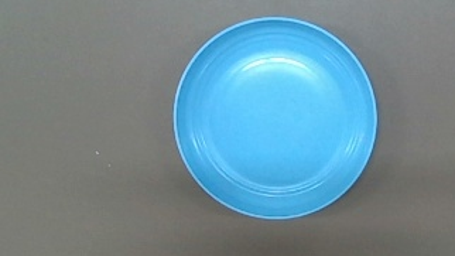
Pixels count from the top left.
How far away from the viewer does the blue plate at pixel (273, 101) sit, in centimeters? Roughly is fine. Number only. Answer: 55
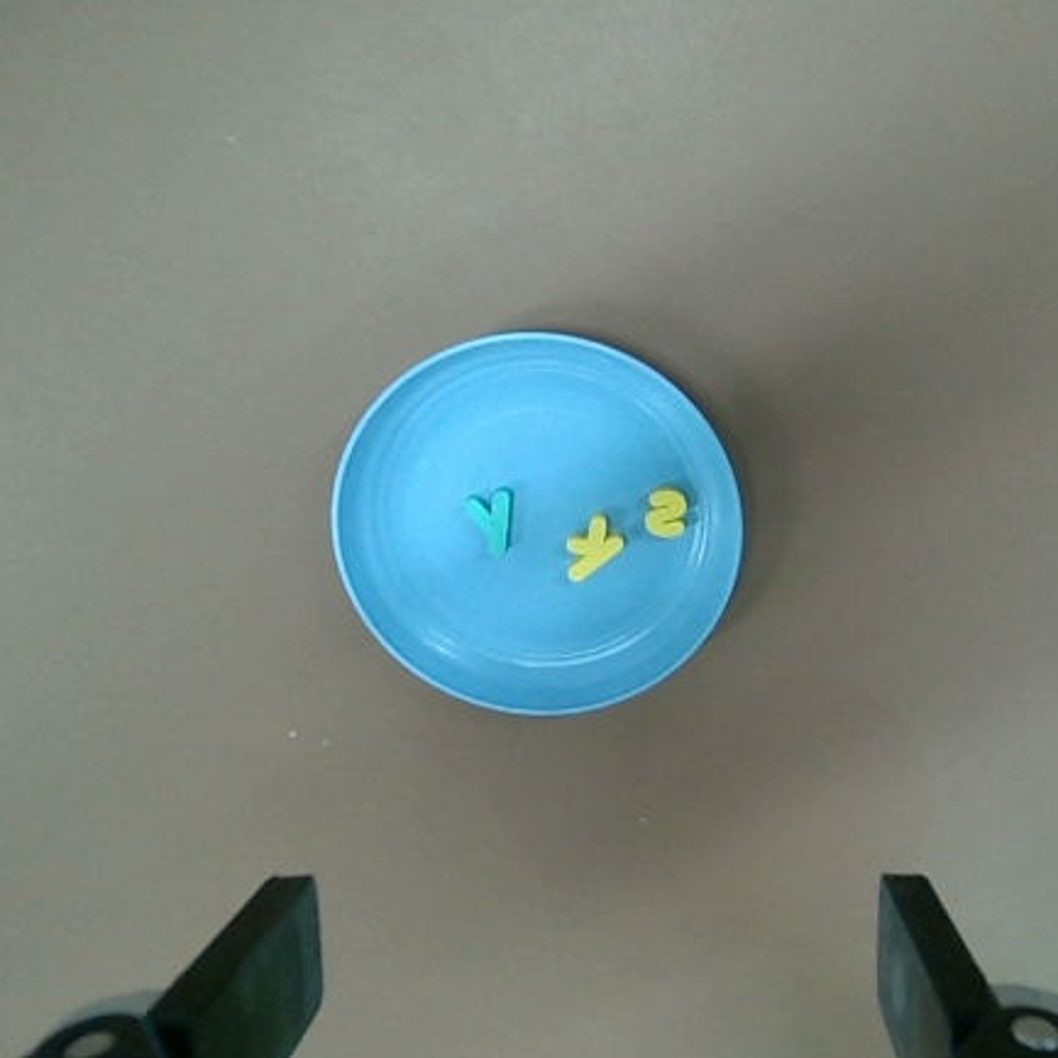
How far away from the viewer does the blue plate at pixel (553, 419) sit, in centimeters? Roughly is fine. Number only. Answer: 46
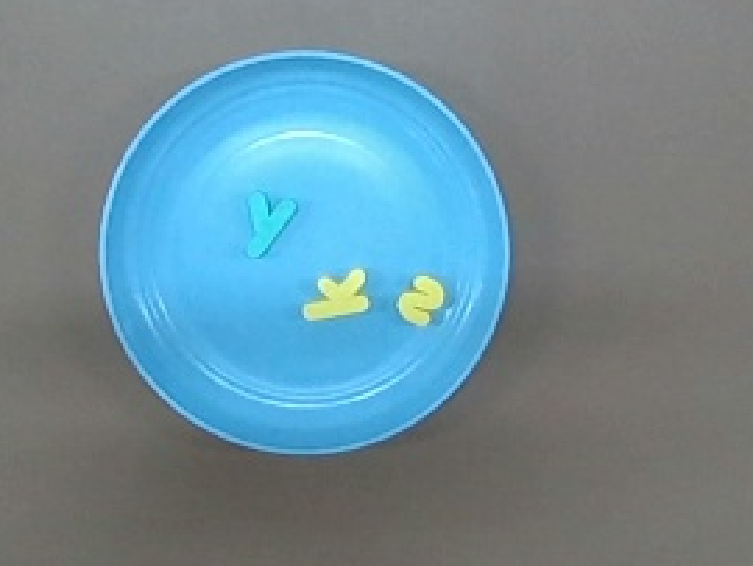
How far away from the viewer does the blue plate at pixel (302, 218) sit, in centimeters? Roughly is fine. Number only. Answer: 54
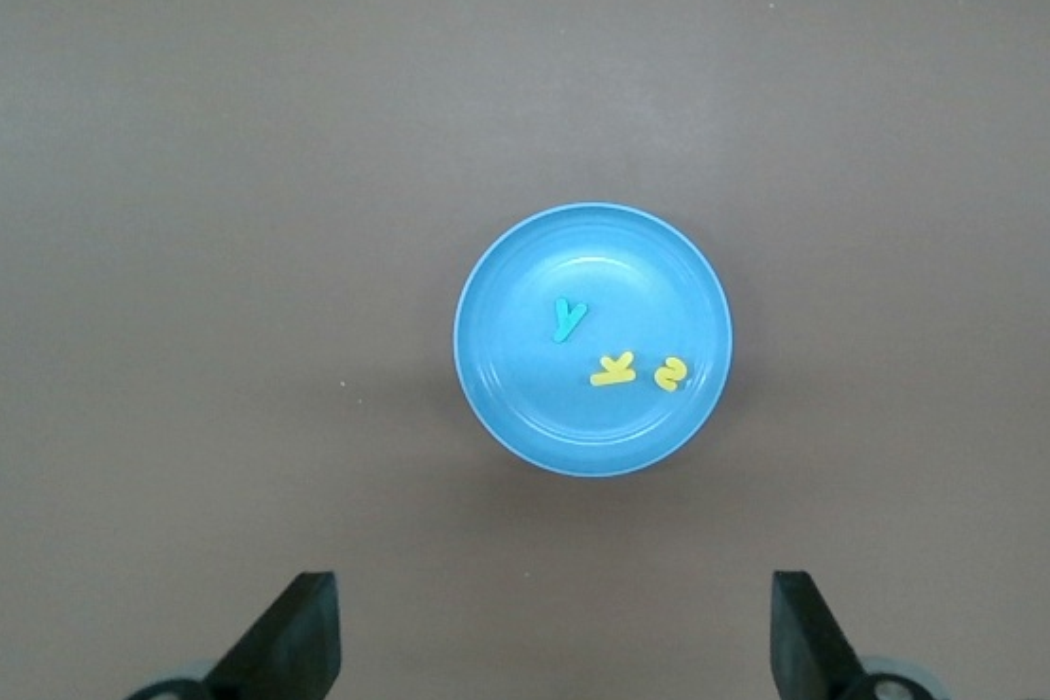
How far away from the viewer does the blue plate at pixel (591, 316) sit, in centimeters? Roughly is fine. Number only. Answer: 54
